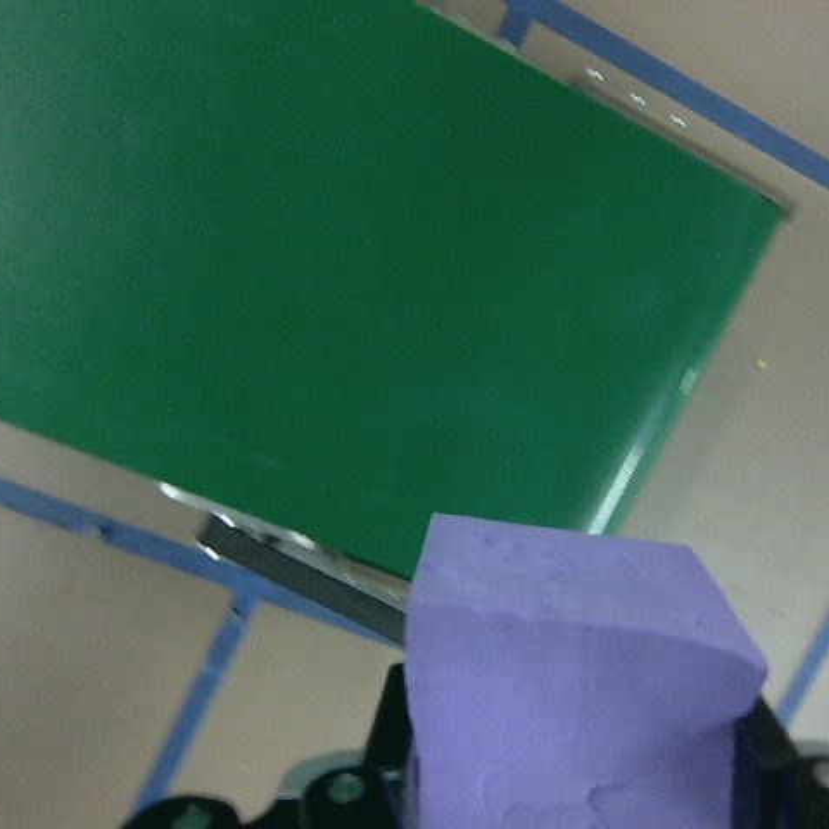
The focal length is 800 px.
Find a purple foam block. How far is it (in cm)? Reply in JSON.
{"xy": [586, 669], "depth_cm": 12.8}
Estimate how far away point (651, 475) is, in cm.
32.8
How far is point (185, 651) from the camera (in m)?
0.309
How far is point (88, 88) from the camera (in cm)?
20.2
